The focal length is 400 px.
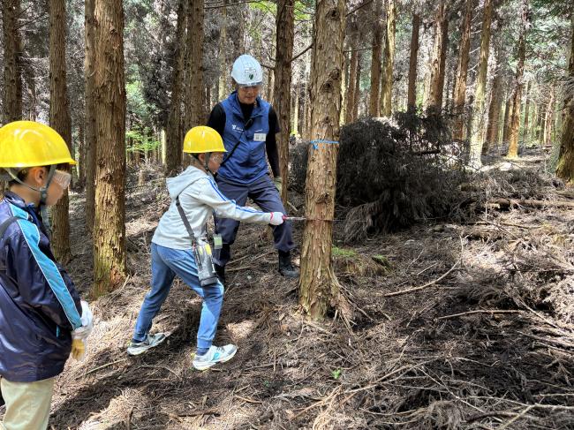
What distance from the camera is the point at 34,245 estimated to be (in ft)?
6.99

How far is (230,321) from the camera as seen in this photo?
13.2 ft

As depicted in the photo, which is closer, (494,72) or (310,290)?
(310,290)

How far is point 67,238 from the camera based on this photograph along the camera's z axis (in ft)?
26.6

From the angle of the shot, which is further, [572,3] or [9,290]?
[572,3]

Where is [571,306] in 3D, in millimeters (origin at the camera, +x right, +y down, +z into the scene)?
(2366, 763, 3344)

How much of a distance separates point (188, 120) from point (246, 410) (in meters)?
7.67

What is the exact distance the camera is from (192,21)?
8.99m

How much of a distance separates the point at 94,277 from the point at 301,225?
10.7ft

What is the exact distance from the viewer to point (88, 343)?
4145 mm

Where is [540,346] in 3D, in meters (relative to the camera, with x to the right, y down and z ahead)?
(1.90, 0.99, 3.02)

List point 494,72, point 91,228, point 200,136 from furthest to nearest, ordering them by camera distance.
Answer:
point 494,72
point 91,228
point 200,136

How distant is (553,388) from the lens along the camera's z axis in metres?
2.53

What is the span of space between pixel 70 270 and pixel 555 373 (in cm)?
777

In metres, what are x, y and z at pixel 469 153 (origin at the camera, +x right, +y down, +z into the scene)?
(3.03, -1.03, 6.70)

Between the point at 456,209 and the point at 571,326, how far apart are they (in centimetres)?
310

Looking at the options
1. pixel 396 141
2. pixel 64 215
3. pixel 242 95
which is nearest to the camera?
pixel 242 95

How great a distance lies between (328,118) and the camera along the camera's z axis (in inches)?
137

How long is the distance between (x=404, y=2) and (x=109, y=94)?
13.5 meters

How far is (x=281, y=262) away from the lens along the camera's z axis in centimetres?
470

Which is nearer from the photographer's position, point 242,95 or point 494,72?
point 242,95

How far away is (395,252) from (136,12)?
19.3 metres

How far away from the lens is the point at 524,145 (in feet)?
81.0
